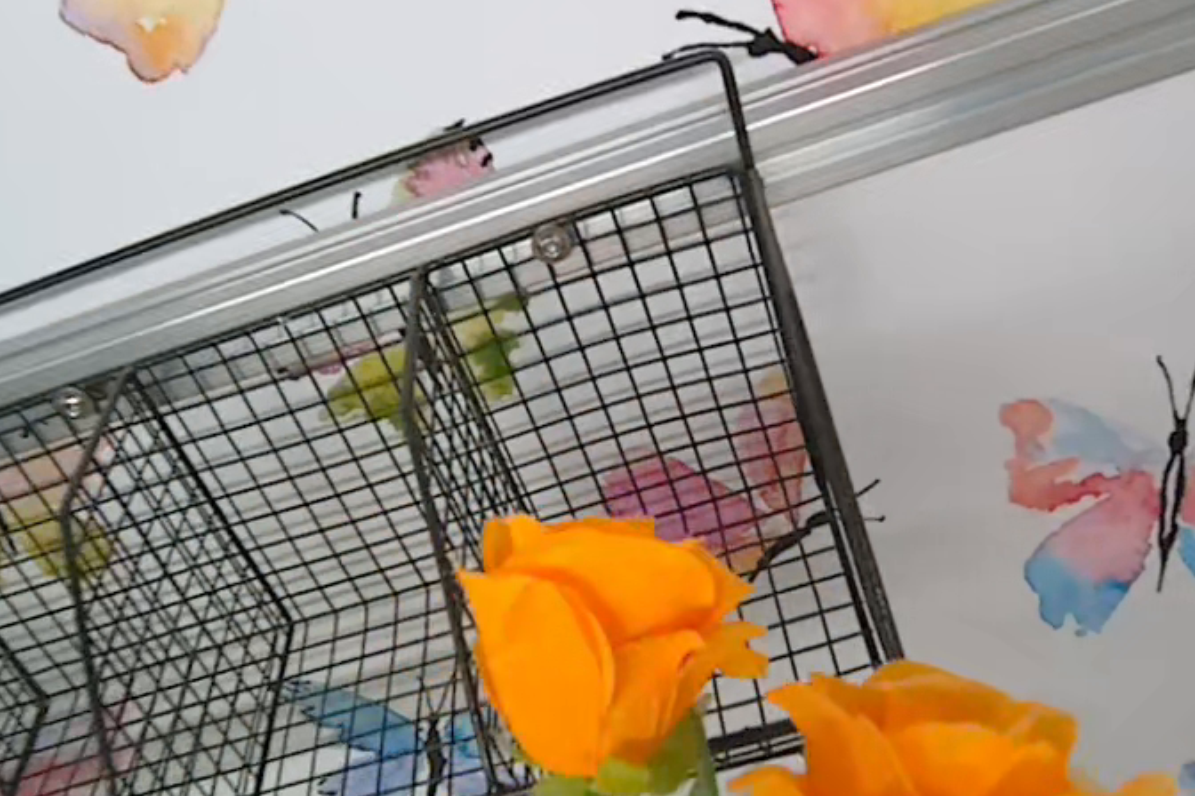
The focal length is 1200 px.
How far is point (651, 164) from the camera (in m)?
0.393
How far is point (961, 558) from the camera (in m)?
0.504
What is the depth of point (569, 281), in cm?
42.6
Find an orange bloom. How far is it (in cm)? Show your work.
Location: (605, 606)
Edge pixels: (481, 662), (734, 607)
Size in pixels = sqrt((734 - 481)^2 + (662 - 607)^2) = 259 px
True size: about 5.7 cm
Distance = focal length * true size / size in pixels = 1200 * 5.7 / 259 = 26.4 cm
